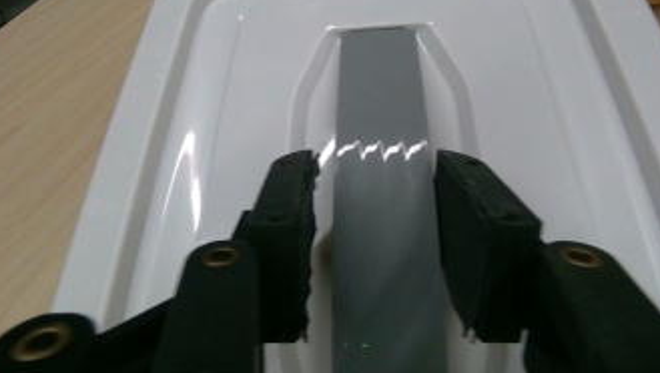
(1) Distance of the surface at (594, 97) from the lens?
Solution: approximately 13.2cm
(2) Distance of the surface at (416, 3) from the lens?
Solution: approximately 16.9cm
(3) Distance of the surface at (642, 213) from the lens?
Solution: approximately 10.8cm
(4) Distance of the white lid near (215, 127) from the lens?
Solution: approximately 16.2cm
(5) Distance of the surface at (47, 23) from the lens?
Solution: approximately 37.6cm
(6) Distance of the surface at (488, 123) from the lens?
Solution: approximately 14.1cm
